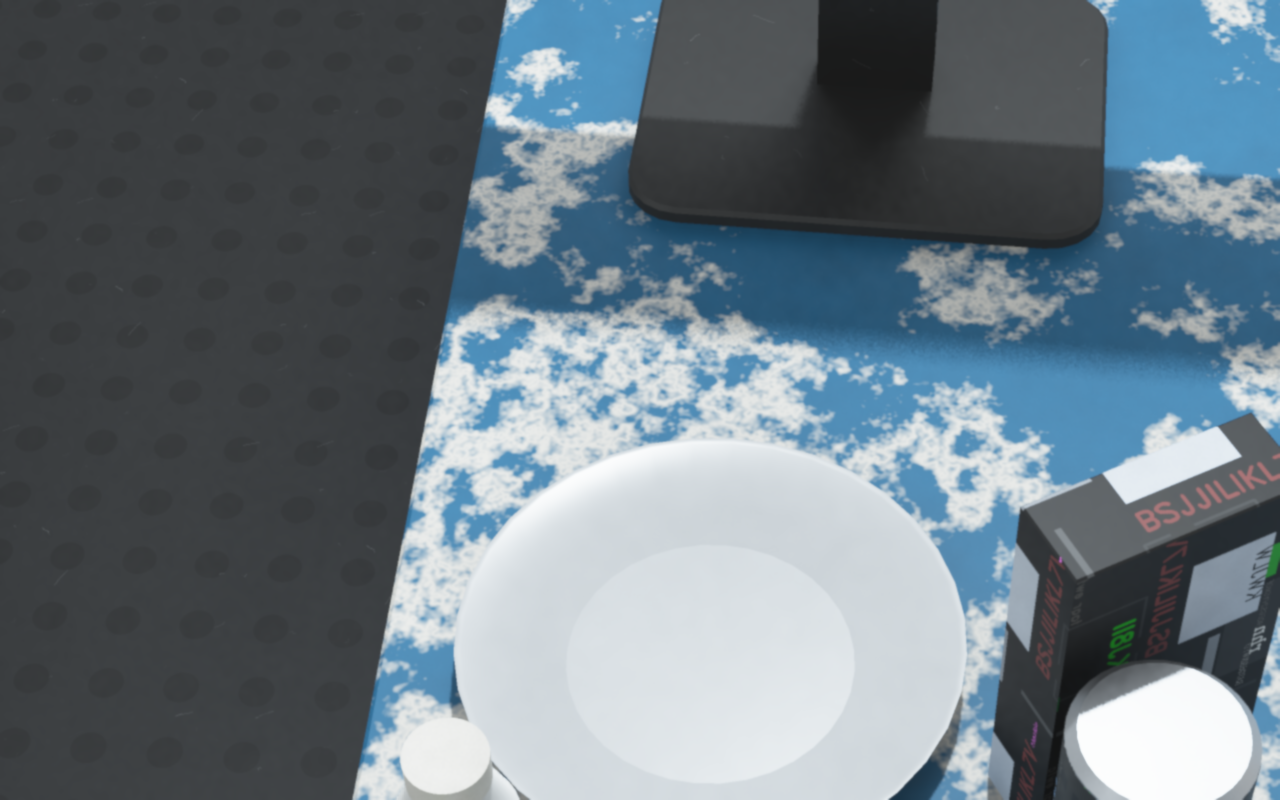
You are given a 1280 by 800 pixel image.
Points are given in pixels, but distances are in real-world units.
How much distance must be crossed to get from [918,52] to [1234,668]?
388 mm

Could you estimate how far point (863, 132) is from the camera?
4.046ft

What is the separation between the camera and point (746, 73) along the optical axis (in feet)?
4.14

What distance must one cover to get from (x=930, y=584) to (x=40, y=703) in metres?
0.95

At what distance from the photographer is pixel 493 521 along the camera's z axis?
1.10 meters

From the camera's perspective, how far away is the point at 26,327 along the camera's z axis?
80.79 inches

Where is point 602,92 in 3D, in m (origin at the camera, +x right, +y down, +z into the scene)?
(-0.018, -0.149, 1.272)

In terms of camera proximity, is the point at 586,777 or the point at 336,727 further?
the point at 336,727

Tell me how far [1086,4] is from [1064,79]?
0.183 feet

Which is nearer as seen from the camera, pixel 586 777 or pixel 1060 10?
pixel 586 777

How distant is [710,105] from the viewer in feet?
4.10

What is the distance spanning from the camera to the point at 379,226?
211.0cm

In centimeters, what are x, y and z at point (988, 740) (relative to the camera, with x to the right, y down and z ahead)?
(13.6, 13.3, 102.5)

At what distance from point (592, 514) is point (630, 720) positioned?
0.10 meters

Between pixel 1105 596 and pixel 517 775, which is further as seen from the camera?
pixel 517 775

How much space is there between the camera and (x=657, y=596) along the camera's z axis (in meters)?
1.07

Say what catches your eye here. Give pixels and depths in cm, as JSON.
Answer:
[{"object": "plate", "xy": [710, 632], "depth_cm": 105.8}]

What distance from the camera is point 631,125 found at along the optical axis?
49.46 inches
